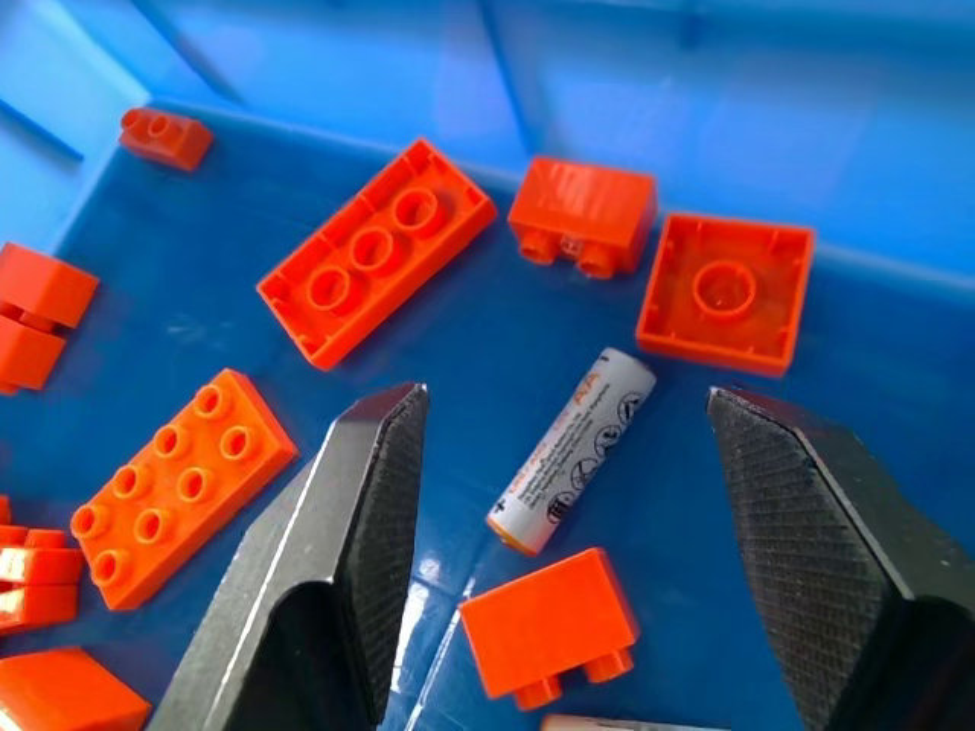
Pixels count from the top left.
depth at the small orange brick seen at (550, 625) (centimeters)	12.0
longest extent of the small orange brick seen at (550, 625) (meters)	0.032
